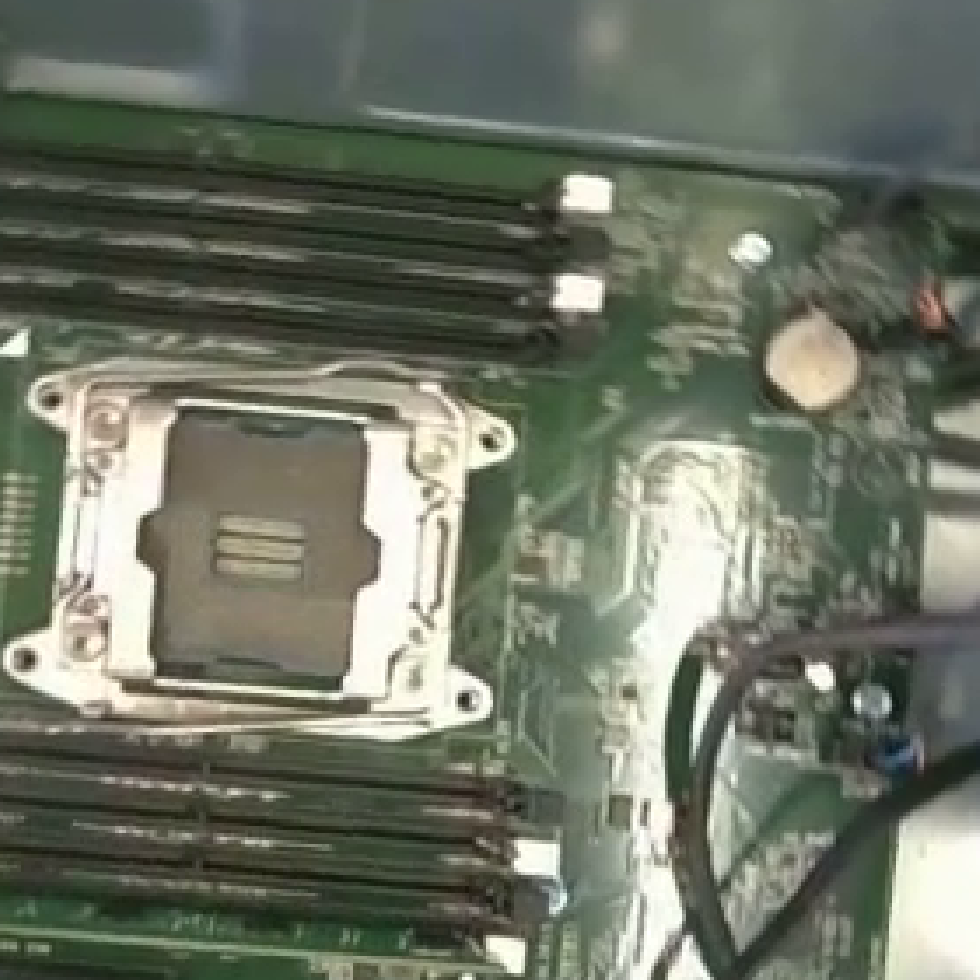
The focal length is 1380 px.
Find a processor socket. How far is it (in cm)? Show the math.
Pixel: (264, 519)
Edge pixels: (60, 531), (455, 563)
Size in pixels = sqrt((455 - 60)^2 + (563 - 531)^2) = 396 px
Real size ≈ 8.4 cm
Distance = focal length * real size / size in pixels = 1380 * 8.4 / 396 = 29.3 cm
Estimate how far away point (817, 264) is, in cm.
30.2
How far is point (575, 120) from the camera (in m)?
0.287
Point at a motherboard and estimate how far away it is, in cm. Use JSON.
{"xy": [99, 582], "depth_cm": 28.9}
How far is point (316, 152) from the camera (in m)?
0.299
